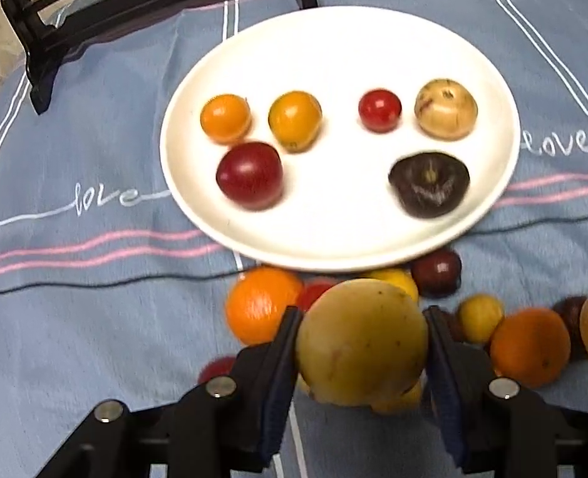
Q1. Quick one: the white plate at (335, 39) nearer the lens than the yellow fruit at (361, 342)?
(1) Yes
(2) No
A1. 2

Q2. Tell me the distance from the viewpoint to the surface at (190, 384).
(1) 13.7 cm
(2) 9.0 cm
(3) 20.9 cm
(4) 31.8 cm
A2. 3

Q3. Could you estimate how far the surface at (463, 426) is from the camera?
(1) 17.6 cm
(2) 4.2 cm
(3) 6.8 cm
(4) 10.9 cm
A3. 3

